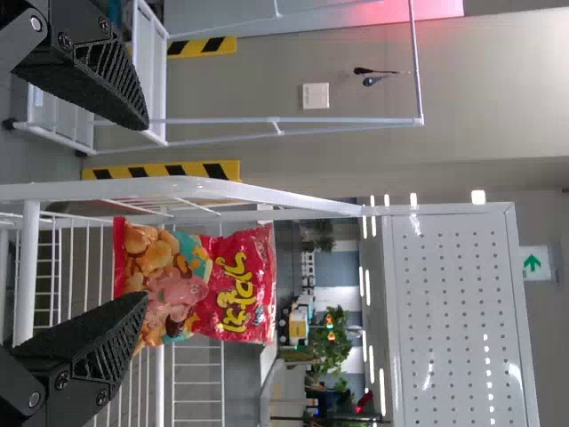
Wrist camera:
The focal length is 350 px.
Determine the distance from the bag @ (200,283) to the spot at (95,407). (in meters)
about 0.32 m
Does the spot at (521,129) fall at a range of less than 0.99 m from the camera?
nope
Looking at this photo, is the spot at (92,165) farther from the camera than the bag @ (200,283)?
yep
What distance is the spot at (428,46) from the camera at (meters)?
about 1.58 m
Looking at this photo, what's the depth of the spot at (450,42) (meters)?
about 1.57 m
Compare the depth of the spot at (455,323) and the spot at (124,156). Which is farther?
the spot at (124,156)
